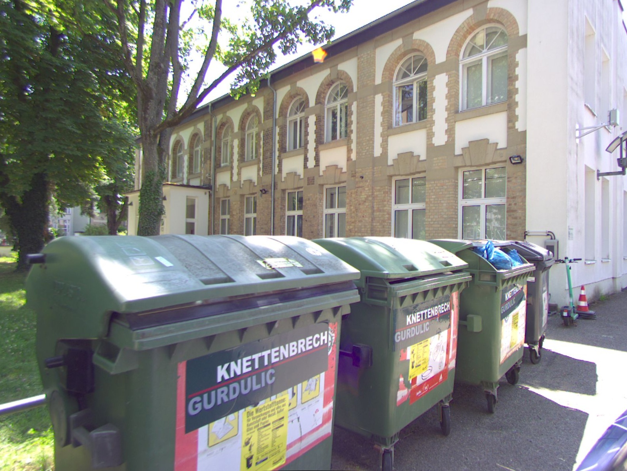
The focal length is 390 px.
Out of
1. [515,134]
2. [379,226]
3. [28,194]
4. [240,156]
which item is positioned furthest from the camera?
[240,156]

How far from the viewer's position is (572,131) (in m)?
8.29

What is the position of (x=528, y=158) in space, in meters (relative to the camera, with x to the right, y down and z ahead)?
(4.82, -1.66, 8.73)

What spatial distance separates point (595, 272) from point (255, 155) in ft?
41.7

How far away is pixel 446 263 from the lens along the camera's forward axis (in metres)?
2.97

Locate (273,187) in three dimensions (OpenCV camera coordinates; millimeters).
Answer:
(-1584, -1847, 15385)

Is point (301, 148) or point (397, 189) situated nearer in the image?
point (397, 189)

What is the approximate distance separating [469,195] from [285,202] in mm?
7136

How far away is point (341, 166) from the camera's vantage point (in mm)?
12854

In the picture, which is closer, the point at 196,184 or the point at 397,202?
the point at 397,202

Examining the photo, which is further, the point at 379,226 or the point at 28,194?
the point at 28,194

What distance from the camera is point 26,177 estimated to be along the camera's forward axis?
11.9m

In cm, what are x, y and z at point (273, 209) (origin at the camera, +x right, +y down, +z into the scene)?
(-159, -102, 1538)

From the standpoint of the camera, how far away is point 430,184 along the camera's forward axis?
1053cm

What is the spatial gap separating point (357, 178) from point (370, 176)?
18.7 inches

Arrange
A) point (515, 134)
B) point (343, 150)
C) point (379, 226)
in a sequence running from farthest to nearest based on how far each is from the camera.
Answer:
point (343, 150)
point (379, 226)
point (515, 134)

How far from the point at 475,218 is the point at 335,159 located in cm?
493

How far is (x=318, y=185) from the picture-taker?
13667 millimetres

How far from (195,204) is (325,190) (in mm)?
7859

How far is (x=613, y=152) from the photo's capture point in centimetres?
1161

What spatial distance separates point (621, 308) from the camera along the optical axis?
866 cm

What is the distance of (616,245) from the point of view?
11822 mm

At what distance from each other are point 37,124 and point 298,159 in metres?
8.47
